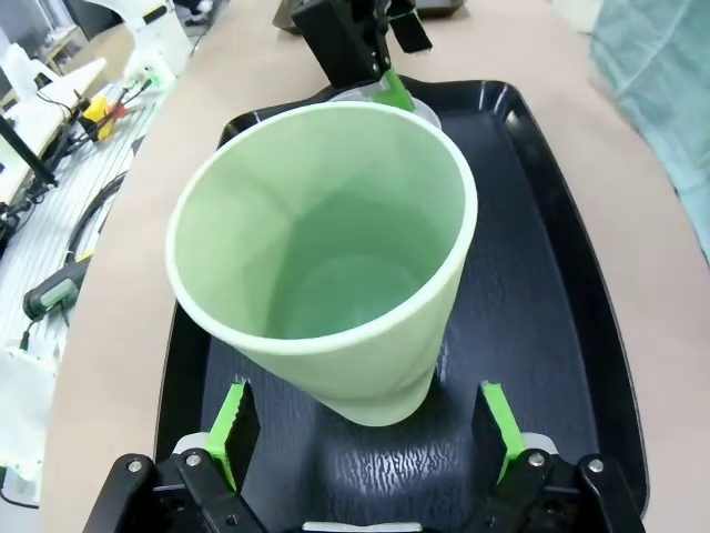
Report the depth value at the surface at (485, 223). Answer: 0.289 m.
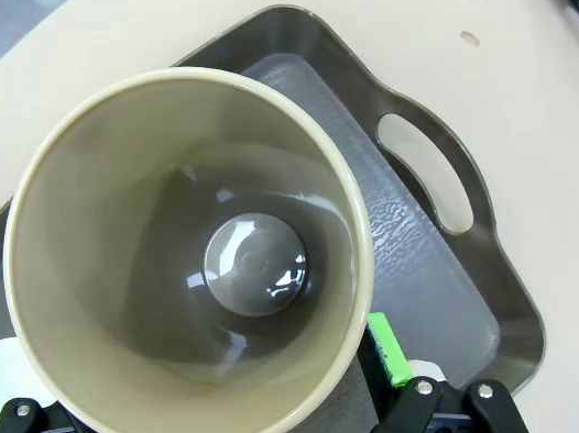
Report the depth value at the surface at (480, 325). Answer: 0.230 m.
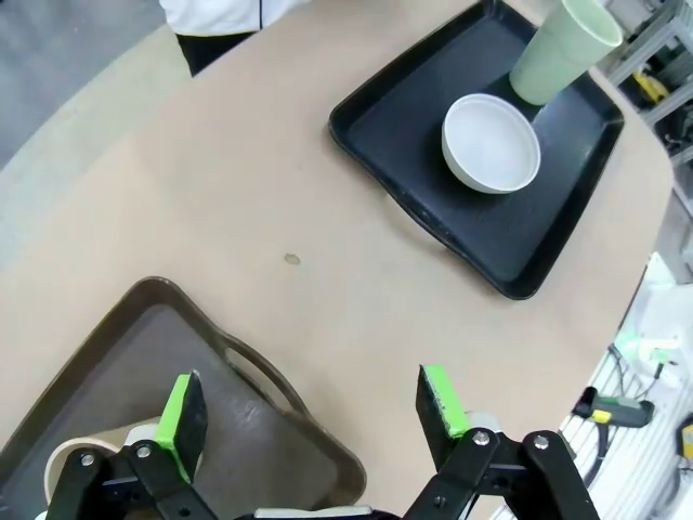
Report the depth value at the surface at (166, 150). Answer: 0.409 m.
